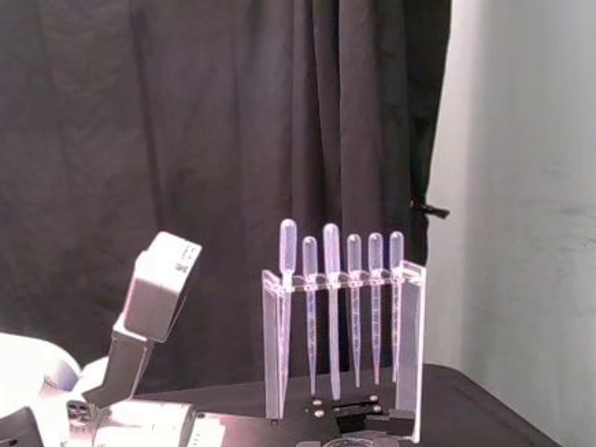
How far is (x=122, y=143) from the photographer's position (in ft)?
3.776

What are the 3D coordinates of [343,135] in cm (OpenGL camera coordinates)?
(7.5, 14.3, -89.6)

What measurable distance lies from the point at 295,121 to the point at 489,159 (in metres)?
0.439

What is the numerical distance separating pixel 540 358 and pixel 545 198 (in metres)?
0.308

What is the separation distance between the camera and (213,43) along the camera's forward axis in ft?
3.731

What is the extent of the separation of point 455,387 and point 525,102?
59.8 cm

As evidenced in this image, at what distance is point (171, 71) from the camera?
3.731 ft

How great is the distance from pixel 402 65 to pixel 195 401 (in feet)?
1.998

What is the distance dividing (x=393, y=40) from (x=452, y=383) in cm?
53.9

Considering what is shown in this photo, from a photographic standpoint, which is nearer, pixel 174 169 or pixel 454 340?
pixel 174 169

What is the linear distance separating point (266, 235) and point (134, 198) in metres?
0.292

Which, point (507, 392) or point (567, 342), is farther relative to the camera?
point (507, 392)

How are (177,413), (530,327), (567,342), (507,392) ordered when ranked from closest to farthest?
(177,413) < (567,342) < (530,327) < (507,392)

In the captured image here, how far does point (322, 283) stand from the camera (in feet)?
1.732

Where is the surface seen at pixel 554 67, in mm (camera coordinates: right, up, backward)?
(447, 270, -945)

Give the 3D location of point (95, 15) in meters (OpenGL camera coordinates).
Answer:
(-0.402, 0.411, -1.116)

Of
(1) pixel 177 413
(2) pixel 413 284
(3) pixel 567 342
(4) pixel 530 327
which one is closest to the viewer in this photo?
(1) pixel 177 413

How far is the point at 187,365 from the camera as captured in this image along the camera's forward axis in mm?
1223

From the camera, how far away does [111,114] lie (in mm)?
1142

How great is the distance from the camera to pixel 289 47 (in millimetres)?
1063

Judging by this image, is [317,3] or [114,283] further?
[114,283]

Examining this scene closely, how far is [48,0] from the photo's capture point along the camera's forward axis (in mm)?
1111

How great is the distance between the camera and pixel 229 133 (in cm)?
115.8
